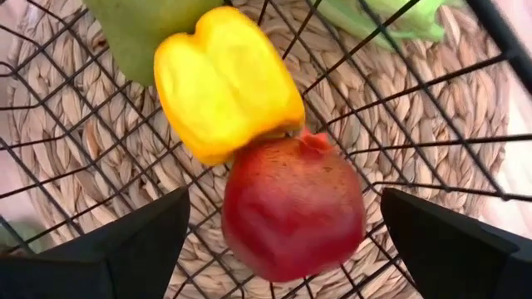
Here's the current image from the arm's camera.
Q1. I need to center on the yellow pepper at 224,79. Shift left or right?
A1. Left, as far as I can tell.

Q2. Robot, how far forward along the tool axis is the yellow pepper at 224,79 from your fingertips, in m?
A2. That'd be 0.024 m.

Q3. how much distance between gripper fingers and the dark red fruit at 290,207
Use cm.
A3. About 0.5 cm from the dark red fruit at 290,207.

